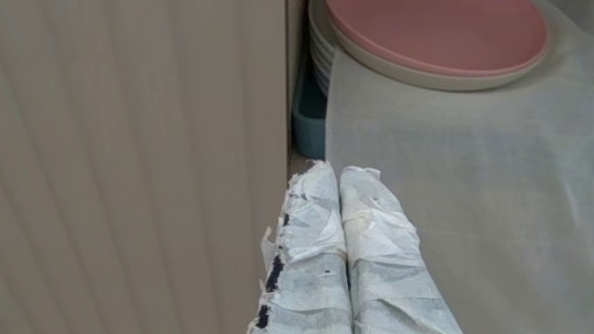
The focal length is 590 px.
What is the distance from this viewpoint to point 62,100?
1.475ft

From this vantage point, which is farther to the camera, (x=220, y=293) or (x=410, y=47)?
(x=220, y=293)

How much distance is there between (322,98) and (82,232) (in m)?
0.252

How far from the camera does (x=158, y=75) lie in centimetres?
42.8

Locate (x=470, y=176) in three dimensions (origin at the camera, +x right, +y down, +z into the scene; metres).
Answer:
(0.141, 0.008, 0.485)

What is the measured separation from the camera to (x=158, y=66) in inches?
16.66

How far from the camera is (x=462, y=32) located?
1.797 feet

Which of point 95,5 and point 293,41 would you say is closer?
point 95,5

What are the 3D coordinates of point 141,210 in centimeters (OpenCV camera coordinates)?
(-13.5, 3.9, 51.9)

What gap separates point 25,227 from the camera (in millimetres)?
547

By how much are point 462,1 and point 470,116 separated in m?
0.166

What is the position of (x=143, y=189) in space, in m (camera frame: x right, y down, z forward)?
(-0.129, 0.020, 0.502)

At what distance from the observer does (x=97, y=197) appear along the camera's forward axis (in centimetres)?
51.3

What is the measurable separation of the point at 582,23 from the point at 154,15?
40.1 centimetres

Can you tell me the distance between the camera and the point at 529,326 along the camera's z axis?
570 millimetres

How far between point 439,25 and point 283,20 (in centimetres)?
21.3

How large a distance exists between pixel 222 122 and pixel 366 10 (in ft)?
0.609

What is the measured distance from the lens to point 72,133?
470 millimetres

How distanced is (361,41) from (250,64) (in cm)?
10.9

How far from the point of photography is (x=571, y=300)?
0.541 metres

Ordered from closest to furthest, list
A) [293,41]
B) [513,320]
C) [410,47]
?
1. [293,41]
2. [410,47]
3. [513,320]

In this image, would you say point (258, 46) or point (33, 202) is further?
point (33, 202)

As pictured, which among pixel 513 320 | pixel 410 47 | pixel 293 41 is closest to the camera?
pixel 293 41
